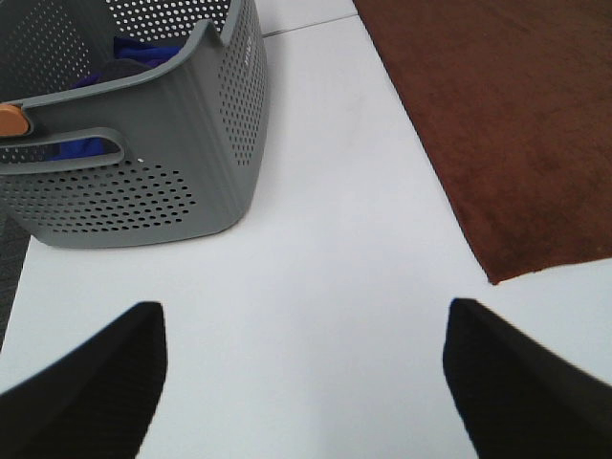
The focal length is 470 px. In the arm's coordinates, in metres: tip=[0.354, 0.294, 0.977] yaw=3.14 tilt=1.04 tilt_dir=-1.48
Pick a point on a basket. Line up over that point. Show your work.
Basket: pixel (182, 126)
Where the gripper would land: below the picture
Gap right in the picture ≈ -0.111 m
Gap up in the picture ≈ 0.227 m
Picture right, in the arm's axes = (cos(yaw), sin(yaw)) = (cos(3.14), sin(3.14)) = (-1.000, 0.002)
Picture up, in the arm's axes = (-sin(yaw), cos(yaw)) = (-0.002, -1.000)
Move = gap right * picture right + gap up * picture up = -0.111 * (-1.000, 0.002) + 0.227 * (-0.002, -1.000) = (0.111, -0.227) m
New position = tip + move = (0.354, 0.294) + (0.111, -0.227) = (0.465, 0.067) m
Length of the move = sqrt(0.111^2 + (-0.227)^2) = 0.253 m
Lined up already (within 0.02 m)? 0.253 >= 0.02, so no
